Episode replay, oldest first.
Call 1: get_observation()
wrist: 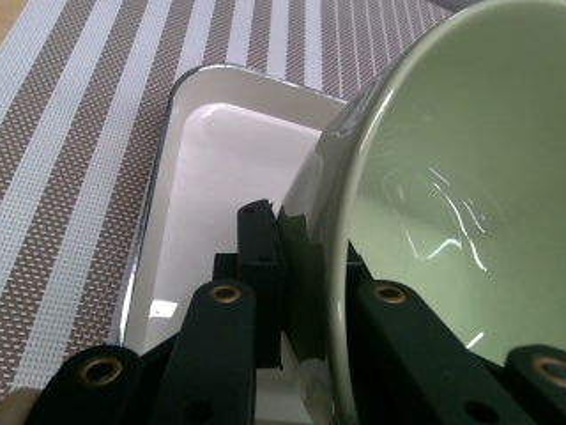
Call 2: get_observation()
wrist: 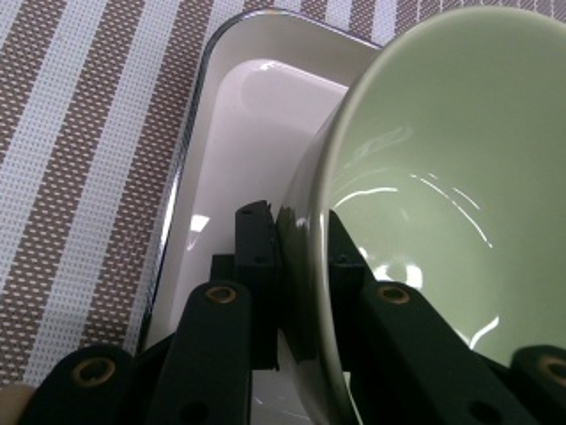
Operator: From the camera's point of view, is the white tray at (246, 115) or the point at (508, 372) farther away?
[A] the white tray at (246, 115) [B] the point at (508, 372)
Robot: A
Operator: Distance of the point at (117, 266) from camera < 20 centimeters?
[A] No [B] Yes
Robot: B
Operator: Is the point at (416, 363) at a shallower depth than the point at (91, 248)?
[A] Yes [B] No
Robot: A
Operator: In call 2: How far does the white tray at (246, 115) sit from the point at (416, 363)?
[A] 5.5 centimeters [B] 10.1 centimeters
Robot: B
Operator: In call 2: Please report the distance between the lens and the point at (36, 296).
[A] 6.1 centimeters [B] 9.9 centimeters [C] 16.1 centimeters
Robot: B
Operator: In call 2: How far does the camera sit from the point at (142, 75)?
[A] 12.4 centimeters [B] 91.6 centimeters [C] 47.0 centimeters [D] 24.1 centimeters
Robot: A
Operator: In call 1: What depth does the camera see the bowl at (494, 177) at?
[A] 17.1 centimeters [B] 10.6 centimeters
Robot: A
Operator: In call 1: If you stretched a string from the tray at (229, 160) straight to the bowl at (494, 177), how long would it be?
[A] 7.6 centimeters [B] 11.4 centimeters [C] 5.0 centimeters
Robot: B
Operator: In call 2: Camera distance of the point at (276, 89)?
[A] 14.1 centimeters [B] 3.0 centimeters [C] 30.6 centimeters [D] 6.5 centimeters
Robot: A
